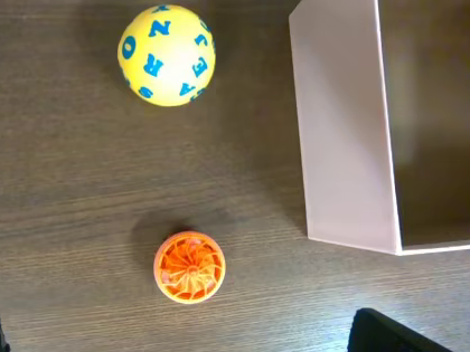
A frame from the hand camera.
Along the gripper's pointing direction, the orange ball seen at (190, 267) lies ahead of the fingertips by 14 centimetres.
To aim the arm at the yellow ball seen at (166, 55), jog it 1 centimetre left and 6 centimetres up.
Ignoring sideways offset, the yellow ball seen at (166, 55) is ahead of the fingertips along the gripper's pointing direction by 17 centimetres.
